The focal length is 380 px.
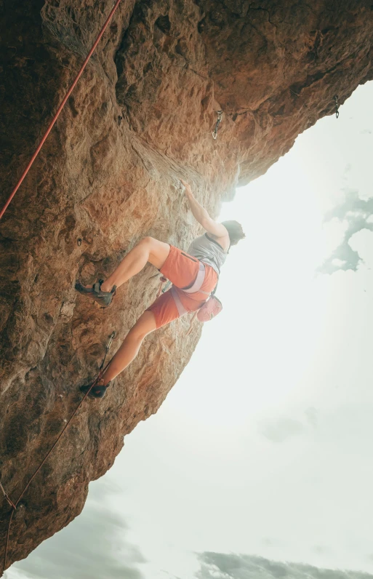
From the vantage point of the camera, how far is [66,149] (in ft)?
8.80

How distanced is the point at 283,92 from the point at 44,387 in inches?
187

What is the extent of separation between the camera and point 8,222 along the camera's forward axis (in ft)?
8.85

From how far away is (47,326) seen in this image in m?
3.06

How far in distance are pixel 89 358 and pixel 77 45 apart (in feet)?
9.03

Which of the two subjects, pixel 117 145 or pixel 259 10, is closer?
pixel 117 145

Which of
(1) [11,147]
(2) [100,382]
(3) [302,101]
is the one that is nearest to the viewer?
(1) [11,147]

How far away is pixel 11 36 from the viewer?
255 cm

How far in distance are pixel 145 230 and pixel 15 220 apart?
144 cm

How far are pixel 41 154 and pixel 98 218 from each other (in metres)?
0.78

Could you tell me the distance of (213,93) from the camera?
15.8 feet

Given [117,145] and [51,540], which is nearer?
[117,145]

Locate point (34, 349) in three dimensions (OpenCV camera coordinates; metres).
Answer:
(-1.16, 0.46, 2.91)

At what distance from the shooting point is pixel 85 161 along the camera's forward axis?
298cm

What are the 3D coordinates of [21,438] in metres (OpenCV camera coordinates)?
(-1.41, 1.27, 3.25)

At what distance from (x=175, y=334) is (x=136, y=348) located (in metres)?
1.59

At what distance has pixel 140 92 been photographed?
150 inches

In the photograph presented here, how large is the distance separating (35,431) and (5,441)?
0.25 meters

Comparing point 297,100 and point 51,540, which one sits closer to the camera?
point 297,100

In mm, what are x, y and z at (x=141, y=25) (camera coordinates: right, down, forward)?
(-422, -2469, 3572)

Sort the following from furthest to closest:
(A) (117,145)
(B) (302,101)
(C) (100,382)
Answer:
(B) (302,101), (C) (100,382), (A) (117,145)

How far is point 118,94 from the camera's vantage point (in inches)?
144

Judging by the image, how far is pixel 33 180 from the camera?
2.67 metres
